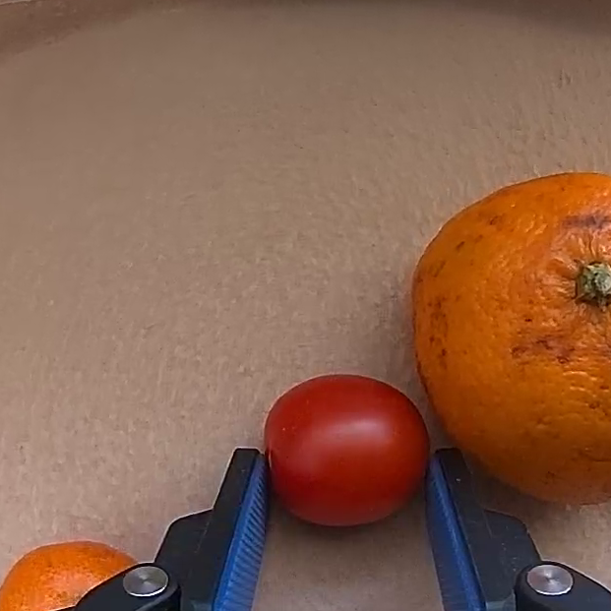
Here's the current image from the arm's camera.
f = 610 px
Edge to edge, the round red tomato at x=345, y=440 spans 0.03 m.
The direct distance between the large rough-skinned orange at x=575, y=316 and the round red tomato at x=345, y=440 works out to 0.05 m.
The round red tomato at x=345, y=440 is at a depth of 0.11 m.
